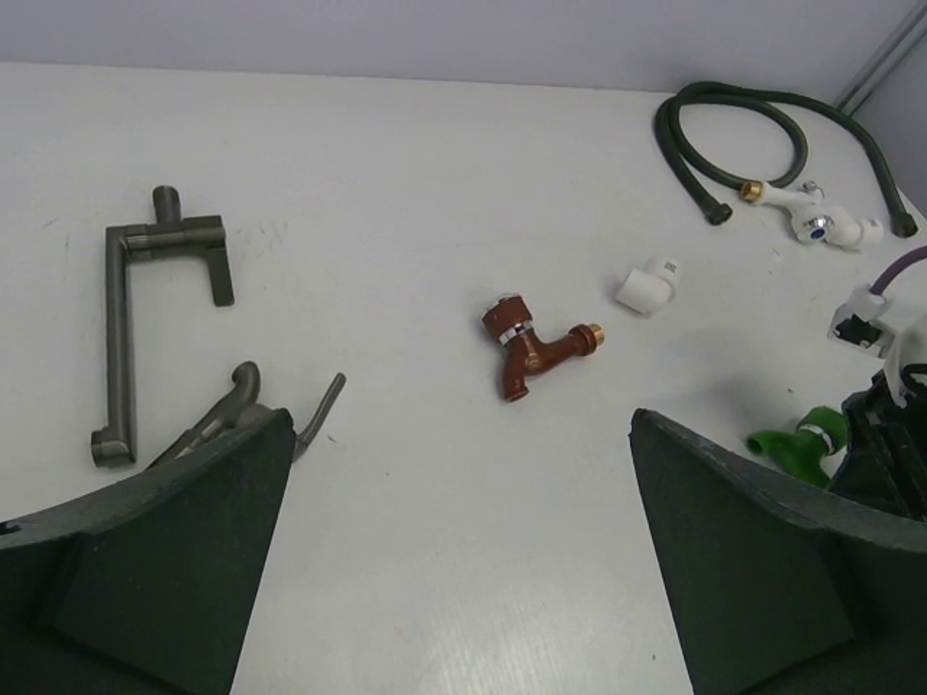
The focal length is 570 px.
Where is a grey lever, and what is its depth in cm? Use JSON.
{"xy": [171, 238], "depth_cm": 43.4}
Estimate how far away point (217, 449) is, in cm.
11.2
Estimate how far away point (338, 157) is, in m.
0.553
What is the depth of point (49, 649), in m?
0.065
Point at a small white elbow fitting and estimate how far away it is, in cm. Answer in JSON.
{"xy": [648, 288], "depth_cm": 51.2}
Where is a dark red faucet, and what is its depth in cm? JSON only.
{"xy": [507, 322], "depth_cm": 45.3}
